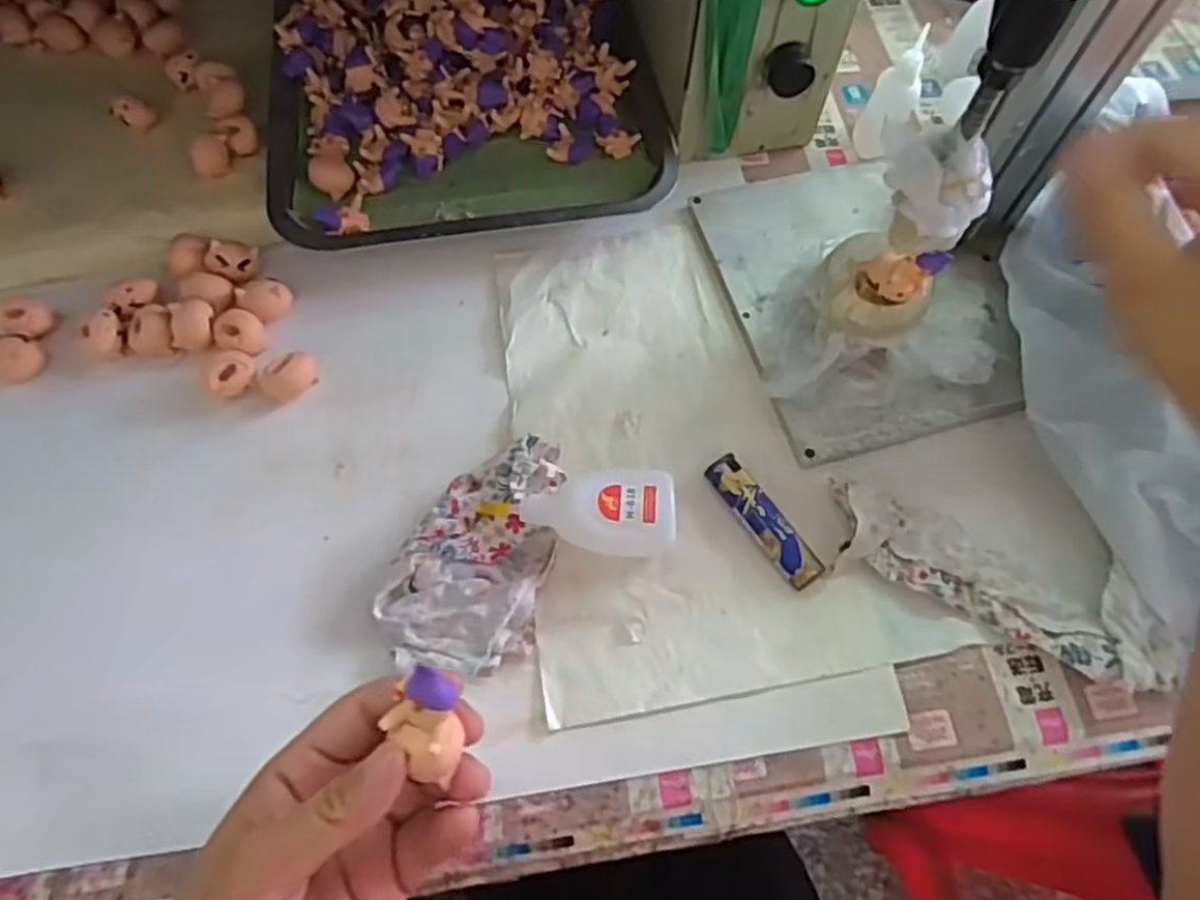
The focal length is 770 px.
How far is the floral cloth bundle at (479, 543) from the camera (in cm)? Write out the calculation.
Edges: (533, 435), (465, 680)
True span ≈ 13.3 cm
Apparent span = √((533 − 465)² + (680 − 435)²) = 254 px
Depth = focal length × true span / apparent span = 770 × 13.3 / 254 = 40.3 cm
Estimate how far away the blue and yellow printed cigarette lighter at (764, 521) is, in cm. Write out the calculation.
Edges: (715, 460), (812, 583)
True span ≈ 8.6 cm
Apparent span = √((812 − 715)² + (583 − 460)²) = 157 px
Depth = focal length × true span / apparent span = 770 × 8.6 / 157 = 42.2 cm
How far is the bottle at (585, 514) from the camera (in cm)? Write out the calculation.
Edges: (515, 513), (676, 513)
True span ≈ 8.5 cm
Apparent span = 676 − 515 = 161 px
Depth = focal length × true span / apparent span = 770 × 8.5 / 161 = 40.7 cm
